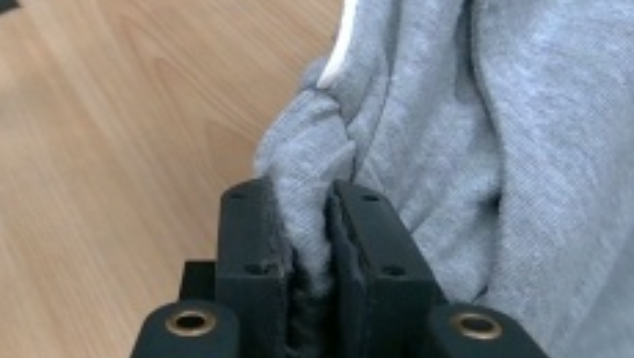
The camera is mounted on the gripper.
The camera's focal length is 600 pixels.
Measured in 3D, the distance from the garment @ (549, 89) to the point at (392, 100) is 54 millimetres.
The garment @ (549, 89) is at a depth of 168 millimetres.
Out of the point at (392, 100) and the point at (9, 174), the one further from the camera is the point at (9, 174).
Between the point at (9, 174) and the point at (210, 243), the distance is 105 millimetres.
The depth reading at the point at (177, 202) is 254 millimetres.
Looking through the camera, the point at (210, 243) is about 239 millimetres away.
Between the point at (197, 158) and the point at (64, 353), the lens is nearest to the point at (64, 353).
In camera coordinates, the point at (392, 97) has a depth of 138 millimetres.
